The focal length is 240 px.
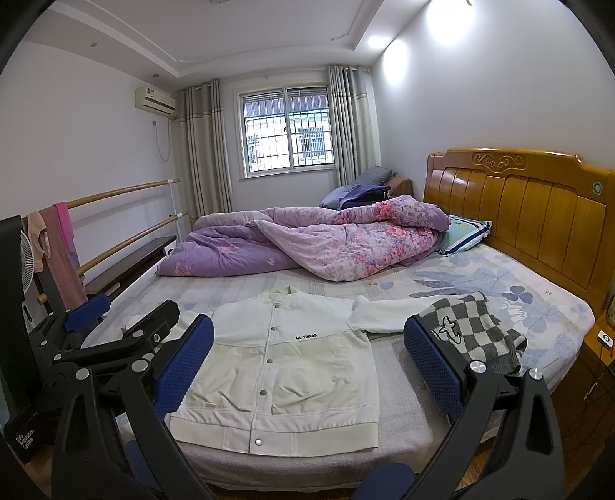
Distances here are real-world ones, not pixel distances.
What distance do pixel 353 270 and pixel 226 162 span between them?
253.3 cm

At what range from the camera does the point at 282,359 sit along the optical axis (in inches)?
22.51

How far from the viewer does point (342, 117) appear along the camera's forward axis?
2.822 m

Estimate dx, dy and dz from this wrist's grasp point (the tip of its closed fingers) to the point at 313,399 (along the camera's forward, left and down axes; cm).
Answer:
(31.9, -2.1, 30.9)

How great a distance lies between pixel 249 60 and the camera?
2.129 metres

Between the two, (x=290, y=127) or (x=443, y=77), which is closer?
(x=443, y=77)

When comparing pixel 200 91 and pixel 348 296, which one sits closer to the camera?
pixel 348 296

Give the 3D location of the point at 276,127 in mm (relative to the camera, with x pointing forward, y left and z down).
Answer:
(2953, 358, -1595)

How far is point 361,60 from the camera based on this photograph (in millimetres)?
2446

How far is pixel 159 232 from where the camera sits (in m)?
2.466

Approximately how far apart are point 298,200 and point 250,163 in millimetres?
847

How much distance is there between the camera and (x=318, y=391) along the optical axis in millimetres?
468

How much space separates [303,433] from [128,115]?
274.6 centimetres

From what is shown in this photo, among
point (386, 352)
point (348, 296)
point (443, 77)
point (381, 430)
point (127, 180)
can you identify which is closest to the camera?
point (381, 430)

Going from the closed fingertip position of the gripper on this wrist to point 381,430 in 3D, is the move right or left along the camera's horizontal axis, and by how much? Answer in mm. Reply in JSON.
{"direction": "right", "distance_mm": 164}

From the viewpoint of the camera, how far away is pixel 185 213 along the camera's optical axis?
2863 millimetres

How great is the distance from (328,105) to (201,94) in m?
1.736

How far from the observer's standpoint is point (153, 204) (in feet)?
7.697

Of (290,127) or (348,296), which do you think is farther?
(290,127)

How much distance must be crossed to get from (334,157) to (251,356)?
9.734 feet

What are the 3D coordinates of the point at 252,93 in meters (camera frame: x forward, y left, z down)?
(2.684, 0.681, -2.039)

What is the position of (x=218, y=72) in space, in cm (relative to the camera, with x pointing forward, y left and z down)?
(222.3, 104.7, -213.0)

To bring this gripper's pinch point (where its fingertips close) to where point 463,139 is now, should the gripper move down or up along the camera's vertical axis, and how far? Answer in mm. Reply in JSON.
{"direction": "up", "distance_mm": 836}

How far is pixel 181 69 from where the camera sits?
1.911 m

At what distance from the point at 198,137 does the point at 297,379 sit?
10.204 feet

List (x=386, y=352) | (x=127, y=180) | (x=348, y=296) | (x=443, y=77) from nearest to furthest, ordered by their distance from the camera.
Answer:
(x=386, y=352) → (x=348, y=296) → (x=443, y=77) → (x=127, y=180)

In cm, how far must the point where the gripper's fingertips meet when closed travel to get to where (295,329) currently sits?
59.2
